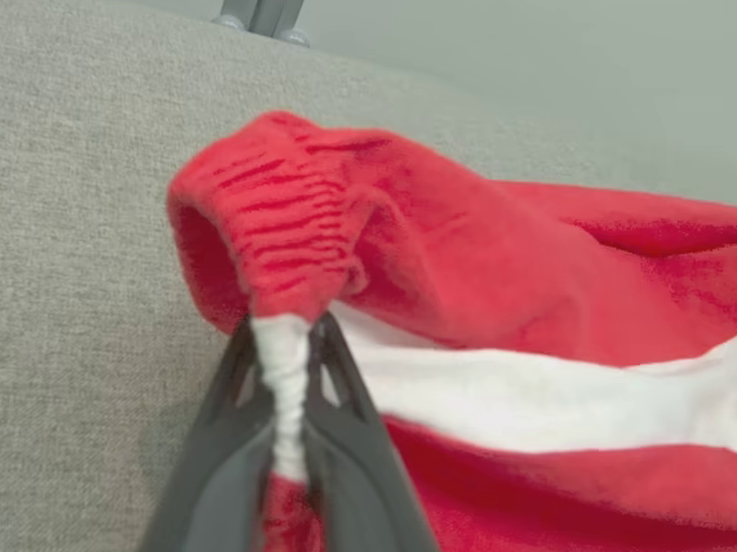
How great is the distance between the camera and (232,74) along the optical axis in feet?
0.900

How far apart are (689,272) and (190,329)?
16.3 centimetres

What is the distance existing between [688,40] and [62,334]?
0.820 m

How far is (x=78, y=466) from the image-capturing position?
13.4 centimetres

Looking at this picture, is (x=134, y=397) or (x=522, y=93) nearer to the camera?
(x=134, y=397)

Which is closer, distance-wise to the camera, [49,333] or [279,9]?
[49,333]

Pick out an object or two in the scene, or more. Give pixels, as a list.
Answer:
- cloth (604,521)

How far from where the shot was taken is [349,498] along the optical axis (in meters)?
0.070

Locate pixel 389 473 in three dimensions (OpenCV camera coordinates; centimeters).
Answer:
(0.2, 2.3, 7.3)

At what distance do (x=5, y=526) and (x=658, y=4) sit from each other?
0.800 meters

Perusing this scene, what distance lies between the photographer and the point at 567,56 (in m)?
0.747

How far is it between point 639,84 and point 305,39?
1.387 ft

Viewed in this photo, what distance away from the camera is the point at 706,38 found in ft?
2.572

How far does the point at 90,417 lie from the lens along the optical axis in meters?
0.142

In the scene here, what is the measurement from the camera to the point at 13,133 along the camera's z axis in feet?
0.622

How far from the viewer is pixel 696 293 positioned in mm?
221

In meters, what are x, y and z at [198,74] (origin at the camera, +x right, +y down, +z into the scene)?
(-0.072, -0.086, 0.262)
